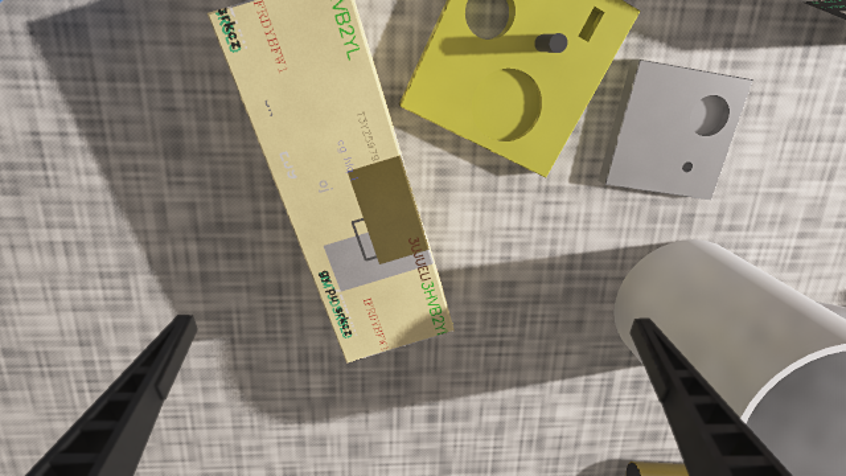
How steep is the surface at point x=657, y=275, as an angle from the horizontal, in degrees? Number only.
90
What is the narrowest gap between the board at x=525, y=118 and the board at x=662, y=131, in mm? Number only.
13
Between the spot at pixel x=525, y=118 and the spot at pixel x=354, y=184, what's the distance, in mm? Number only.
90
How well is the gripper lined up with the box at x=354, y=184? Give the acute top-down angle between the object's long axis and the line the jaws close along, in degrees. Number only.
73
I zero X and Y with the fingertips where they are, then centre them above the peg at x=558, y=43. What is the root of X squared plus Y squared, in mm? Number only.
92
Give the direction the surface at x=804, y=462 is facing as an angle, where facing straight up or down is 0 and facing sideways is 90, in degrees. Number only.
90
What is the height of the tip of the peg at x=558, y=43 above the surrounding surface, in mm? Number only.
22
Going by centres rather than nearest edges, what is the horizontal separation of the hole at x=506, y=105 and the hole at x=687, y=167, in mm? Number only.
99
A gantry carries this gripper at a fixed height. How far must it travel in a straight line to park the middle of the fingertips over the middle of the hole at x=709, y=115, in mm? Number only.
156
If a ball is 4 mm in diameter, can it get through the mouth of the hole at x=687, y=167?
yes
